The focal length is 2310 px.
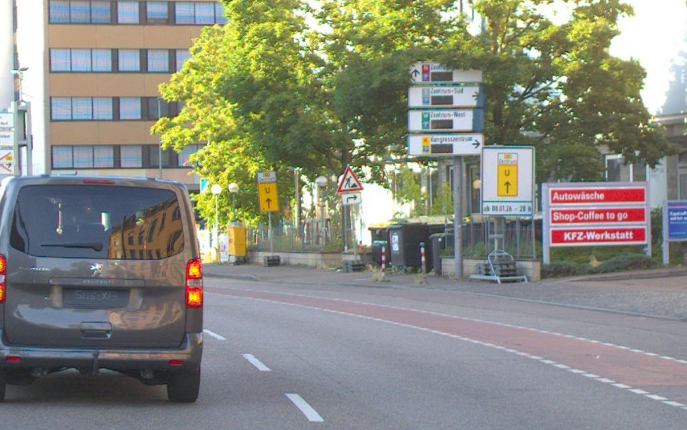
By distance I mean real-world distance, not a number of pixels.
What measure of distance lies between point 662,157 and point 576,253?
1127 centimetres

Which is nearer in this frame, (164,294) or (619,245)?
(164,294)

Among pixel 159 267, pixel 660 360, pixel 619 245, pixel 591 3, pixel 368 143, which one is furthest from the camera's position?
pixel 368 143

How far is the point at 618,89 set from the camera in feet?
184

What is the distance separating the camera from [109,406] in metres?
18.1

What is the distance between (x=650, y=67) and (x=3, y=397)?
3756cm

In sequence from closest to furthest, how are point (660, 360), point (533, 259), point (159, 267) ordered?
1. point (159, 267)
2. point (660, 360)
3. point (533, 259)

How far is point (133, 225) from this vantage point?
1823 centimetres

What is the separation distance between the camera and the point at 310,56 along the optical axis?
68451 mm

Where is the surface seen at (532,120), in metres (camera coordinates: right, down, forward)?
(4.63, -2.30, 56.78)

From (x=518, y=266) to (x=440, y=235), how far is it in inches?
84.8

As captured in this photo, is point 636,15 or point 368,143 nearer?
point 636,15

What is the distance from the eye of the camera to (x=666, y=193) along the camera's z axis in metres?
53.3

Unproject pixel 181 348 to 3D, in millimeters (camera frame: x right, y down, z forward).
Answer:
(-1278, 1047, 18169)

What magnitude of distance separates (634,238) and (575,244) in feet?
7.29

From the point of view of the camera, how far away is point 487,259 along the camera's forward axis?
5614cm

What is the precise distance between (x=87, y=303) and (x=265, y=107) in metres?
52.4

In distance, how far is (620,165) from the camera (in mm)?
55097

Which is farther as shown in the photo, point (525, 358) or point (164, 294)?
point (525, 358)

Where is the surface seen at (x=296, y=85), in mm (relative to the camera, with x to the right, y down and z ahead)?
(-1407, -3798, 68203)

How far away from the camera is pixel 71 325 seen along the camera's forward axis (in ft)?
59.6

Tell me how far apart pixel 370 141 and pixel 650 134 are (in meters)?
11.4

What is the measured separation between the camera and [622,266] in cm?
5137
